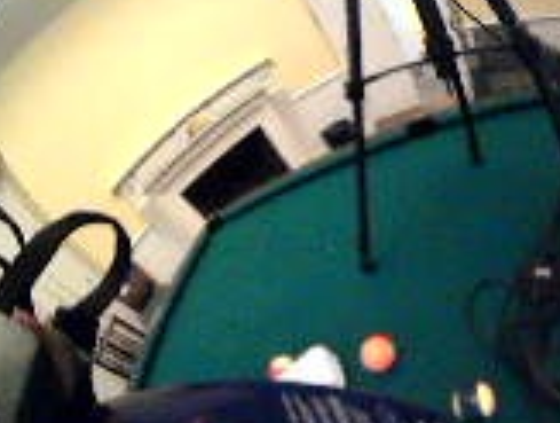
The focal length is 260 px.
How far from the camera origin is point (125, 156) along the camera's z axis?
2.750 metres

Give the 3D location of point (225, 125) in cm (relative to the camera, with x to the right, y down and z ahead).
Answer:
(-61.3, -95.4, 285.4)

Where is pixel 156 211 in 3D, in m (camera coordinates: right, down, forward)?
(-1.320, -0.036, 2.691)

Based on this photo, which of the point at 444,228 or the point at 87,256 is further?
the point at 87,256

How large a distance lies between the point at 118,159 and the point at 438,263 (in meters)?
3.230

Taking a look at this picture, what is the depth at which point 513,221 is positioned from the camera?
0.369 m

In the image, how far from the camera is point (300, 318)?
56.7 centimetres

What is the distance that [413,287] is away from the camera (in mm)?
428

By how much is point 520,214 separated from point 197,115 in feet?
9.934

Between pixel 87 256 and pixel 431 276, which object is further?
pixel 87 256

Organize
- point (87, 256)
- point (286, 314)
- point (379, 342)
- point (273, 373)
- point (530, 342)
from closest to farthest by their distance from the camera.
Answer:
point (530, 342) < point (379, 342) < point (273, 373) < point (286, 314) < point (87, 256)

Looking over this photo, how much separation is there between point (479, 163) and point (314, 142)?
271.7cm

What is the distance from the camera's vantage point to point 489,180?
1.579ft

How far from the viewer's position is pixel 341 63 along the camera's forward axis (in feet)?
9.569

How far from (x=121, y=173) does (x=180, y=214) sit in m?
0.893

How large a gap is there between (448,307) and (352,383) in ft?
0.689

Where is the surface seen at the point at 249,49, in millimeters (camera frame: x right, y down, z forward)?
(-391, -1831, 2734)

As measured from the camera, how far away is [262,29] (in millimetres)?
2688

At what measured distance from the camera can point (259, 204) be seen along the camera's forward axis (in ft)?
4.438

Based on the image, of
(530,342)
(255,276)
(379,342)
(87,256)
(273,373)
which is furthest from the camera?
(87,256)

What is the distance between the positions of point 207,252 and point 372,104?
256.7 cm

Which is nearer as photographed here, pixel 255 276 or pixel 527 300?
pixel 527 300

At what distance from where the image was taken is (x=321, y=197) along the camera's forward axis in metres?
0.958
